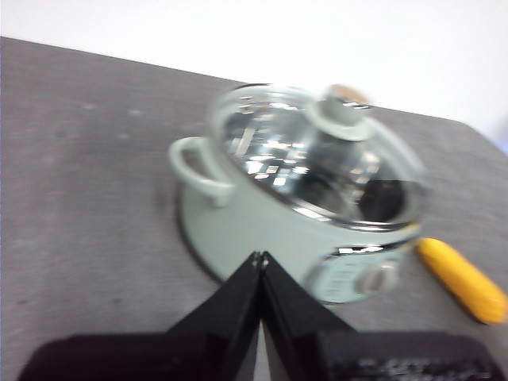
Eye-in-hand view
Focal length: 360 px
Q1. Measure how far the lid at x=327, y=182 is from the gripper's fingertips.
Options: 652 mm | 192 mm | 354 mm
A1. 354 mm

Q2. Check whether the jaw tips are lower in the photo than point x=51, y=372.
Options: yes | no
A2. no

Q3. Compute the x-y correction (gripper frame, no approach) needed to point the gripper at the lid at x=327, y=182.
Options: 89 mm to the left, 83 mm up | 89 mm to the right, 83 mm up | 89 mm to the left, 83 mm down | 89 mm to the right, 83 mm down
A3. 89 mm to the right, 83 mm down

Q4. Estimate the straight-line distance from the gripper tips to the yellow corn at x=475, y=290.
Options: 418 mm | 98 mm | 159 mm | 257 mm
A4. 418 mm

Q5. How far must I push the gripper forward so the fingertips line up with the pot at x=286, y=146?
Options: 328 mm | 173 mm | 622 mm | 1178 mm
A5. 328 mm

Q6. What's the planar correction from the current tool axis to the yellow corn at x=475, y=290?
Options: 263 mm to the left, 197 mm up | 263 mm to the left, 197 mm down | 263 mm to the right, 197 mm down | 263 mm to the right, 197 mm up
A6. 263 mm to the right, 197 mm down

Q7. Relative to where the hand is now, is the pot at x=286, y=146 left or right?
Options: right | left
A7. right

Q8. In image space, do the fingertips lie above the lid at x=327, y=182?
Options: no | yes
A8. no

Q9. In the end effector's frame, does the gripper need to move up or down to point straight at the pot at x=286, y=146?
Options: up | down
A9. down

